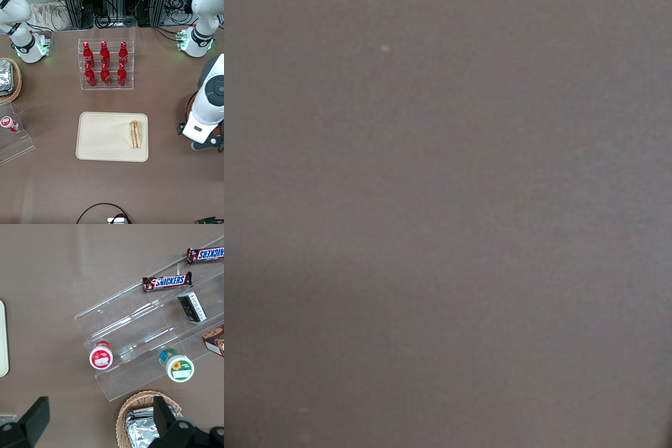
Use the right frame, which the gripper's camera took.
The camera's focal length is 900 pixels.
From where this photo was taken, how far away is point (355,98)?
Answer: Approximately 17.7 in
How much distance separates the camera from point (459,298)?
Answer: Approximately 17.7 in
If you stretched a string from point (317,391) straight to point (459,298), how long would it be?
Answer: Approximately 3.4 in
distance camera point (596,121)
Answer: Approximately 17.7 in
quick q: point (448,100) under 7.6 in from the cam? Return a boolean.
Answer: False
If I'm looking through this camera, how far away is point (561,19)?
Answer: Approximately 17.7 in
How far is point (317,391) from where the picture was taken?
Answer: Approximately 17.8 in
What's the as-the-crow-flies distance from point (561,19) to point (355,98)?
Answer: Approximately 4.0 in
